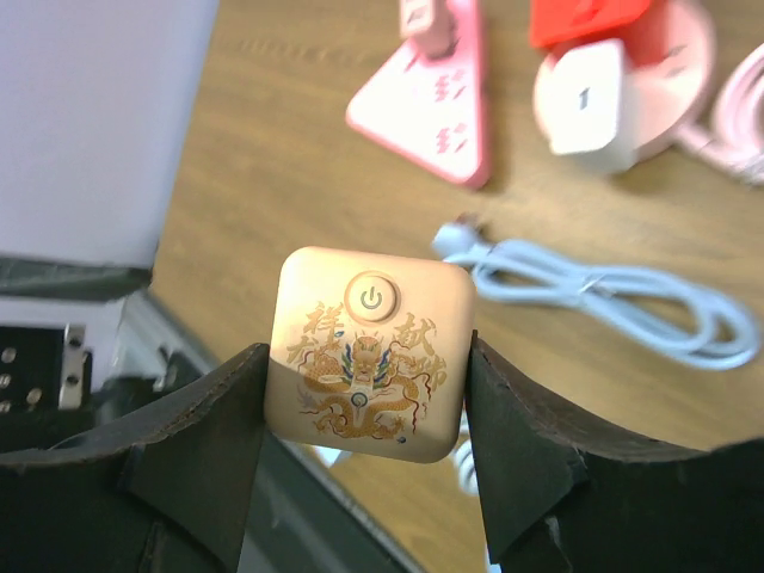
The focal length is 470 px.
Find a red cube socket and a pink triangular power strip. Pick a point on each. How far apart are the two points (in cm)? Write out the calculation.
Red cube socket: pixel (564, 24), depth ≈ 25.2 cm
Pink triangular power strip: pixel (420, 108), depth ≈ 37.2 cm
Gap in the image plane ≈ 6.8 cm
Depth gap = 37.2 - 25.2 = 12.0 cm
Total distance = sqrt(gap in the image plane^2 + depth gap^2) = sqrt(6.8^2 + 12.0^2) = 13.8 cm
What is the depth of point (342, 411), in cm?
12.9
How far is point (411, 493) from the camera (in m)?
0.410
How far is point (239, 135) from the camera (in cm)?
59.9
